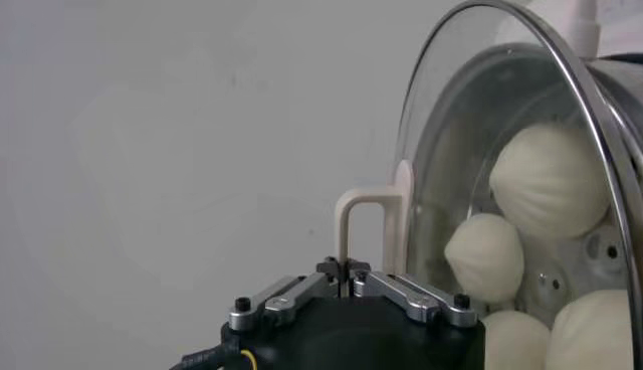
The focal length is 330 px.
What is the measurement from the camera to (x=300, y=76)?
0.507 m

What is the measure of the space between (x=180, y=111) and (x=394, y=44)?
1.136ft

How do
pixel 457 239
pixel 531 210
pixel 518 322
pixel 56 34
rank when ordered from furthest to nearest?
pixel 56 34 → pixel 457 239 → pixel 518 322 → pixel 531 210

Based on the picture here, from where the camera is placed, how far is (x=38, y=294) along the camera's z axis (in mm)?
560

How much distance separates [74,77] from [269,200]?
13.99 inches

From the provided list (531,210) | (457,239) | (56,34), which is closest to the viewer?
(531,210)

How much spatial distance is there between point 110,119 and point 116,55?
97mm

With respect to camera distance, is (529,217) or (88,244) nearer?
(529,217)

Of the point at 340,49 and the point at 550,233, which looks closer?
the point at 550,233

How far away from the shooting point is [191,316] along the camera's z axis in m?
0.566

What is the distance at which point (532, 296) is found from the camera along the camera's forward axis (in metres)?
0.250

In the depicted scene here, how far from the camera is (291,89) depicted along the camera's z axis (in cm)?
51.0

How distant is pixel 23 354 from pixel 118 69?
524 mm

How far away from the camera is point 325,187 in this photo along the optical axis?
0.533 m

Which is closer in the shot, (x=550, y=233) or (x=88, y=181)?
(x=550, y=233)

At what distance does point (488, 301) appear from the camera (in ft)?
0.910

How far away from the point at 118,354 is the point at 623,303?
70.2cm

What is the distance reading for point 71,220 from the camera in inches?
21.29

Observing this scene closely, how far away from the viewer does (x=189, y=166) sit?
52.6 centimetres

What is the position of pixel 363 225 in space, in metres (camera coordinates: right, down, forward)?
(0.063, 0.062, 0.543)

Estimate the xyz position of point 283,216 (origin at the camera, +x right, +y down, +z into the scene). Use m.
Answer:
(-0.067, 0.046, 0.539)

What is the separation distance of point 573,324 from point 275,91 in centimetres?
45.6

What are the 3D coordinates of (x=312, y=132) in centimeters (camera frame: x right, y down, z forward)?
(-1.8, -8.8, 52.0)
